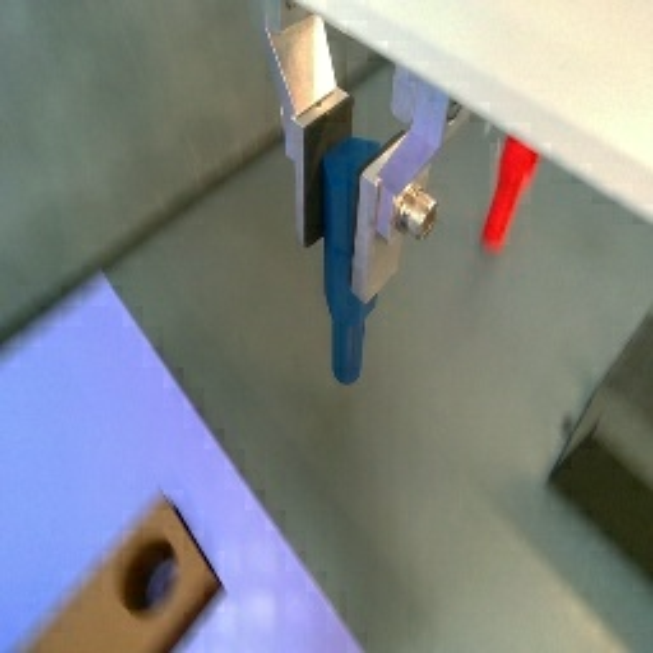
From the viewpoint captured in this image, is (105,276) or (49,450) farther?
(105,276)

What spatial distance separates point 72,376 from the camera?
17.8 centimetres

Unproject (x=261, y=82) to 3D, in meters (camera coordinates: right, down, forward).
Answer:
(-0.047, -0.153, 0.329)

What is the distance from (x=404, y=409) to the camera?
0.229m

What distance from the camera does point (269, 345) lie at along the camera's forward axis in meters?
0.249

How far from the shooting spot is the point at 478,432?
0.222 meters

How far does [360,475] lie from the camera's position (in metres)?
0.212

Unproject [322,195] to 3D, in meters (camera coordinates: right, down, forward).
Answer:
(0.001, -0.037, 0.147)

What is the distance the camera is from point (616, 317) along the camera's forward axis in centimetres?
25.6

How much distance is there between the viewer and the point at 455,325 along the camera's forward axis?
25.4 cm

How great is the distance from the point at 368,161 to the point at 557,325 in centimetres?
18.7

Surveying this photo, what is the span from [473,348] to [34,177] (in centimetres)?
28.8

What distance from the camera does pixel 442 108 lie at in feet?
0.327

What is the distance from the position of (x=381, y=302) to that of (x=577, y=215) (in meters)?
0.166

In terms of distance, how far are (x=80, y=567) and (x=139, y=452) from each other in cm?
3.5

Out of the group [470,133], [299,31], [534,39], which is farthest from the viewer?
[470,133]

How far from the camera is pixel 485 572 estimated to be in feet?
0.621

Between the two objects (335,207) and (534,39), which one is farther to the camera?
(335,207)

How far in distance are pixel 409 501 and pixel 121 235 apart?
0.231m

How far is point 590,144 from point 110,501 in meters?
0.169

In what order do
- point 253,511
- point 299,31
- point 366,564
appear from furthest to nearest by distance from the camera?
point 366,564 → point 253,511 → point 299,31

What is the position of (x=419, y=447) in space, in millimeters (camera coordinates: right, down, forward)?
(55, 48, 218)

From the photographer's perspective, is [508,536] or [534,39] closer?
[534,39]
